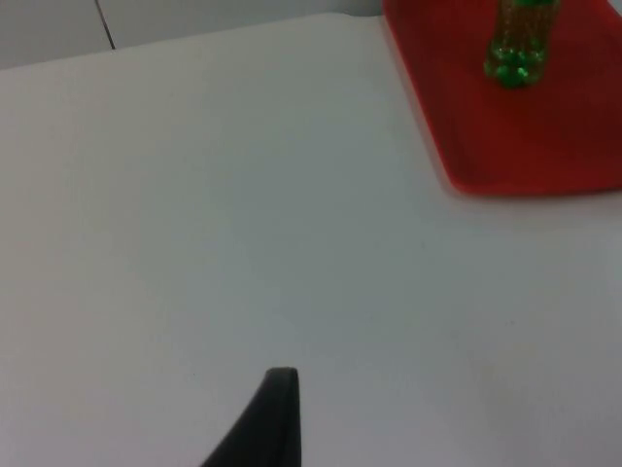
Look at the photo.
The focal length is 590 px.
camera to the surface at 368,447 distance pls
39.1 centimeters
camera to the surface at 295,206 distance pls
53.0 centimeters
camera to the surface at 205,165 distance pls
57.0 centimeters
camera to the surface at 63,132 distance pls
61.0 centimeters
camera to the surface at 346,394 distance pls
41.5 centimeters
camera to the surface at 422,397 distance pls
41.1 centimeters
